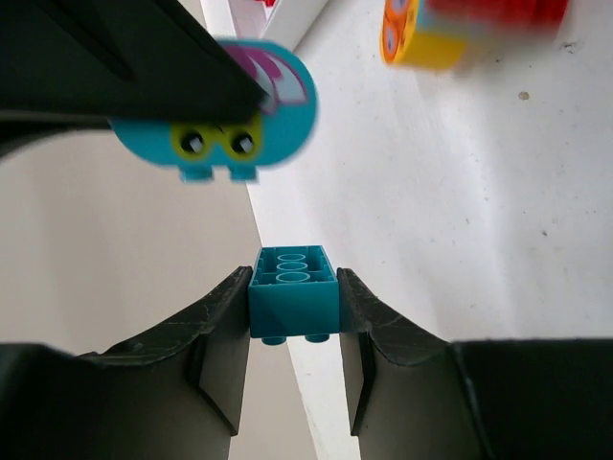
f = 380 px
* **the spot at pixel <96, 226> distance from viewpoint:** 525 mm
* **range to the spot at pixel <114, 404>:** 51 mm
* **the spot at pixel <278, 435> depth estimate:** 592 mm
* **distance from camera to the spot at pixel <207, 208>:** 593 mm
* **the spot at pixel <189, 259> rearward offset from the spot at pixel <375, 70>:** 292 mm
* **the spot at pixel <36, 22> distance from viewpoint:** 96 mm
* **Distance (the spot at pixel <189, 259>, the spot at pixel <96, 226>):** 135 mm
